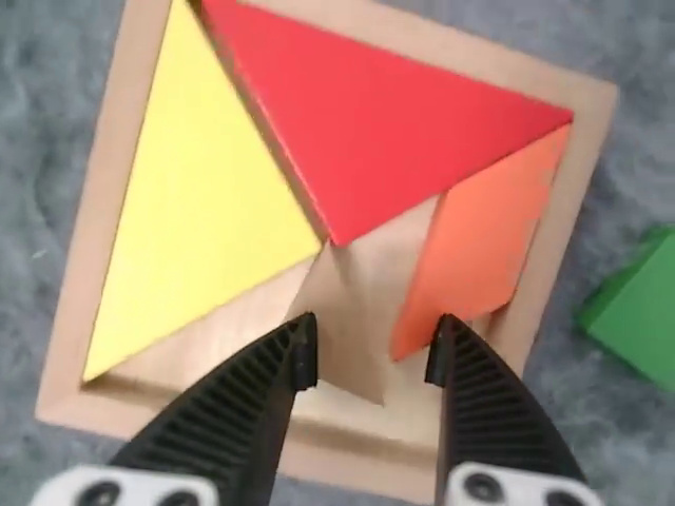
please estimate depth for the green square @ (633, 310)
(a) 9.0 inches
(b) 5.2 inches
(b) 5.2 inches
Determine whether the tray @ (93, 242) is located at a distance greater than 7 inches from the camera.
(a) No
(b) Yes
(a) No
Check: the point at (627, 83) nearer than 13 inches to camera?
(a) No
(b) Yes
(b) Yes
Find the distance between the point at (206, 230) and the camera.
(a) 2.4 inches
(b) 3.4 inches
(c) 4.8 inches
(c) 4.8 inches
